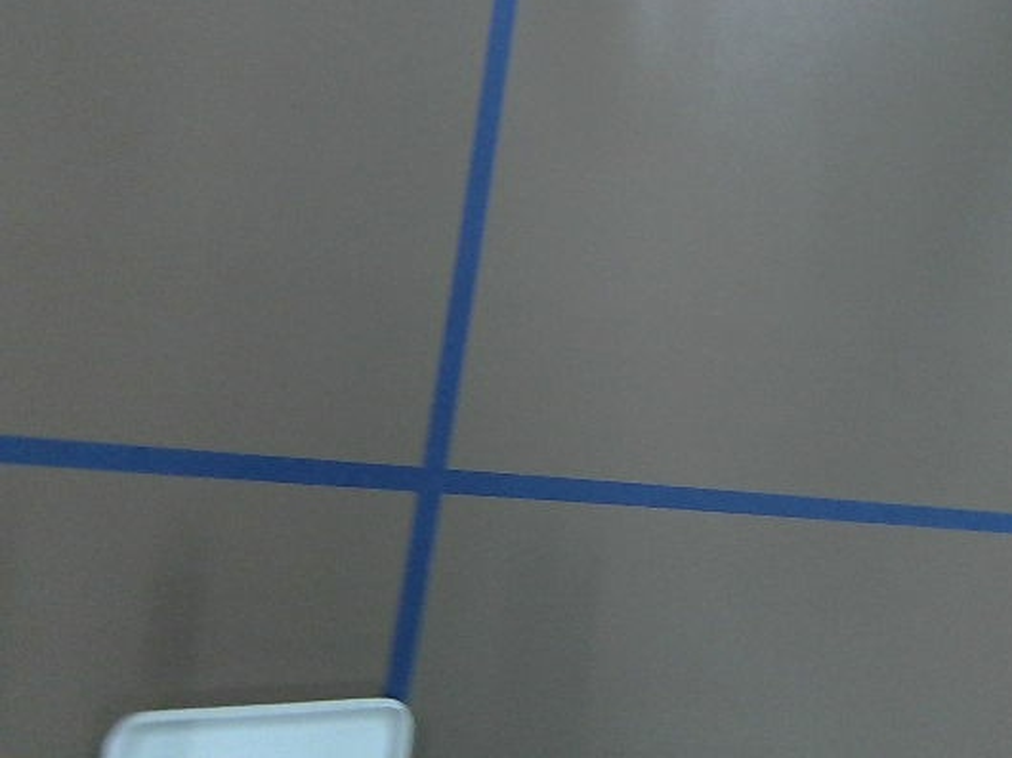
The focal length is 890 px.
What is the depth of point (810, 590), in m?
0.421
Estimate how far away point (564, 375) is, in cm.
38.7
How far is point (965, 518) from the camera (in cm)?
45.3
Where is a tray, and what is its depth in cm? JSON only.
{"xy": [256, 730], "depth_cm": 33.6}
